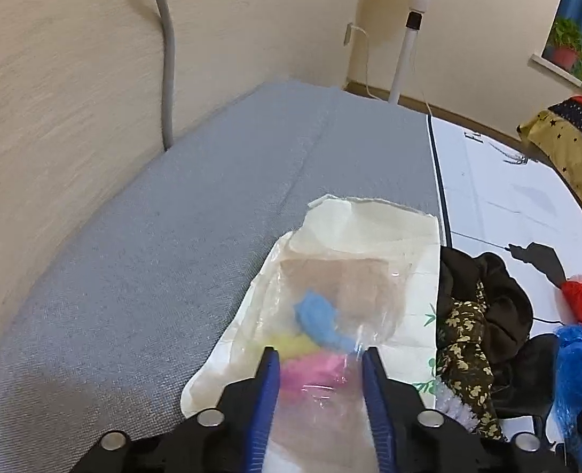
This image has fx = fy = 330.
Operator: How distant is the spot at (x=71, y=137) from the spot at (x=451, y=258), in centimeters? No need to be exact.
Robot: ~23 centimeters
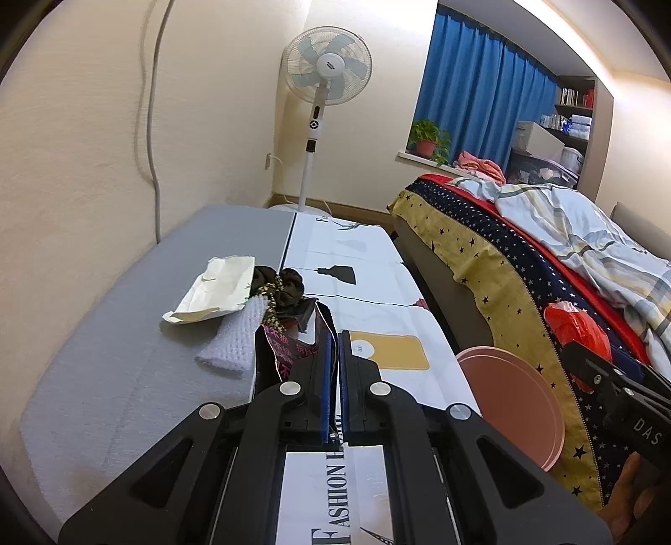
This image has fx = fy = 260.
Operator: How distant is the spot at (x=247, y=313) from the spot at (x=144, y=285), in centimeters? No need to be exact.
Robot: ~18 centimeters
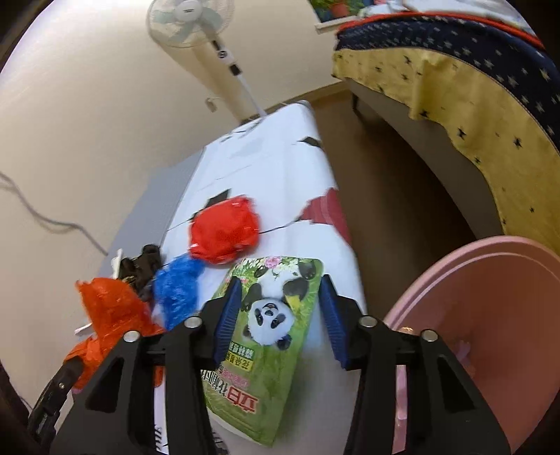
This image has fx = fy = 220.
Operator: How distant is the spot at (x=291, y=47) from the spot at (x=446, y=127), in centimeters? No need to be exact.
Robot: ~121 centimeters
